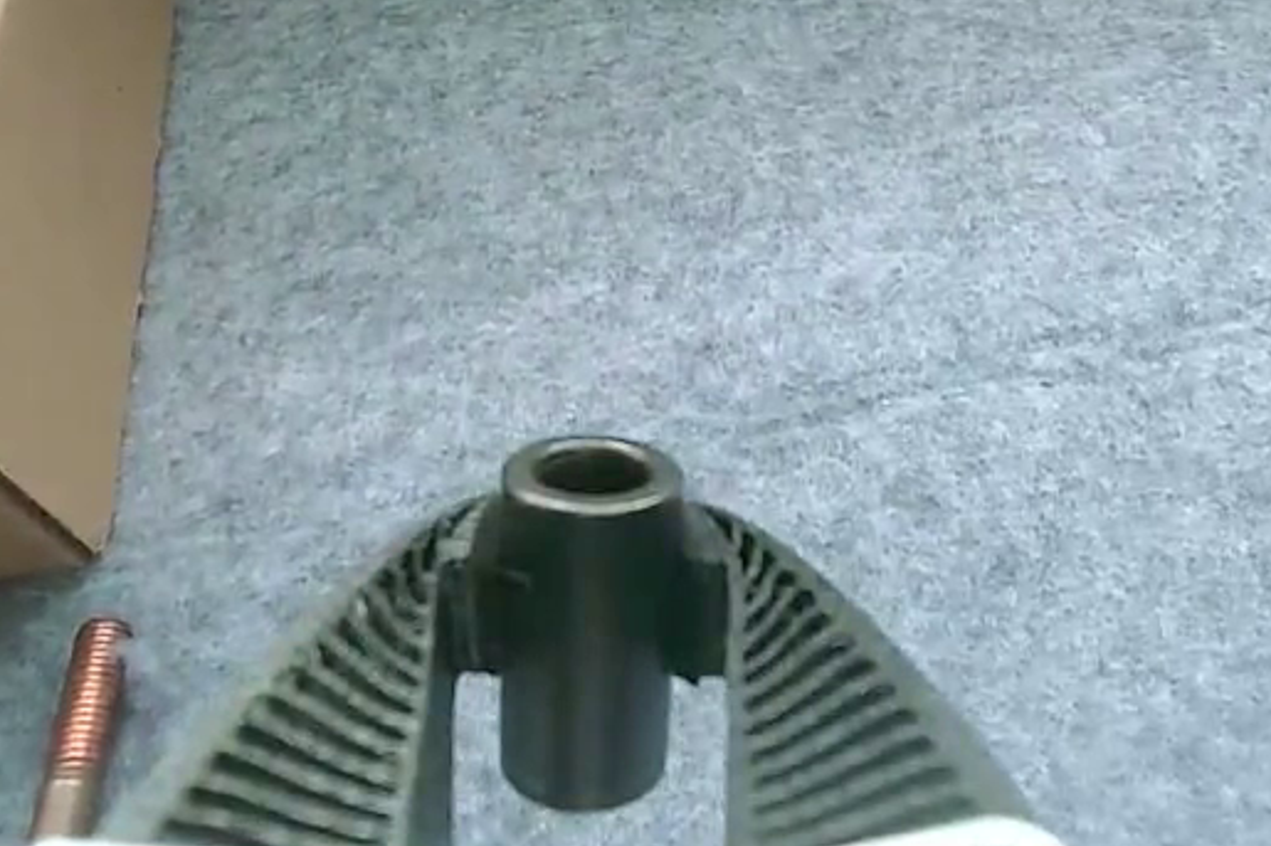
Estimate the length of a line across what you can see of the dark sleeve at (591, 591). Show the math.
Physical size: about 3.9 cm
Endpoints: (591, 437), (591, 810)
Size in the image = 810 - 437 = 373 px
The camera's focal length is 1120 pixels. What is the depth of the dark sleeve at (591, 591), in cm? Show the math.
Depth = focal length * physical size / size in the image = 1120 * 3.9 / 373 = 11.7 cm
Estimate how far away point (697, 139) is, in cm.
27.6
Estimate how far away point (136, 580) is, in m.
0.22
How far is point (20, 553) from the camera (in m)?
0.21
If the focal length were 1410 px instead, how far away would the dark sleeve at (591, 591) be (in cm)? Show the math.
Depth = focal length * physical size / size in the image = 1410 * 3.9 / 373 = 14.7 cm
